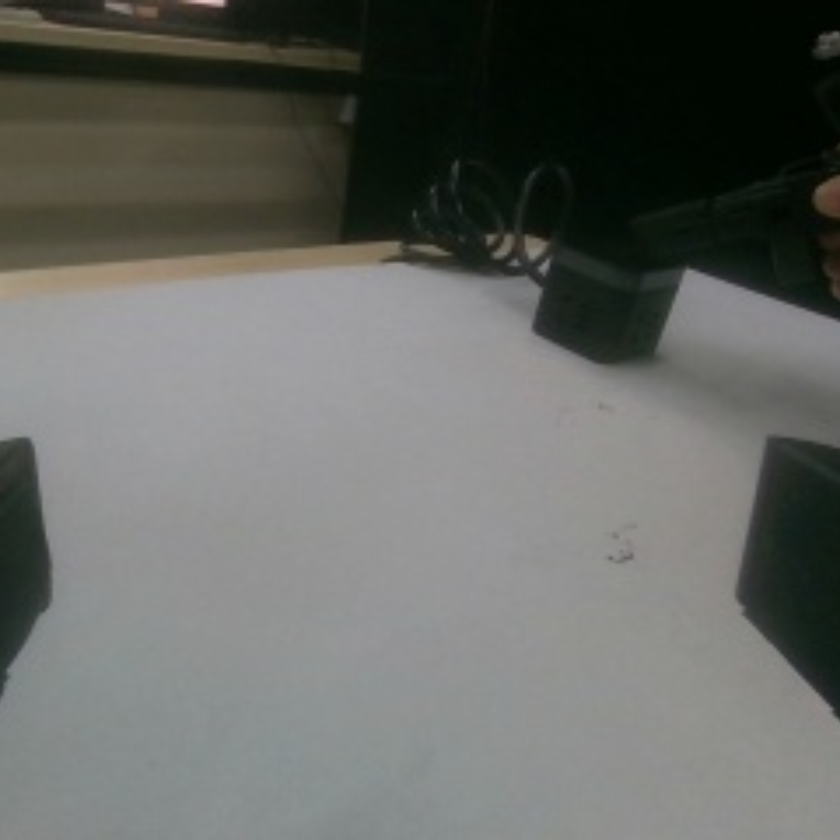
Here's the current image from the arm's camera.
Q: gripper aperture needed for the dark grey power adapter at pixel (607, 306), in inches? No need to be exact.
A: About 3 in.
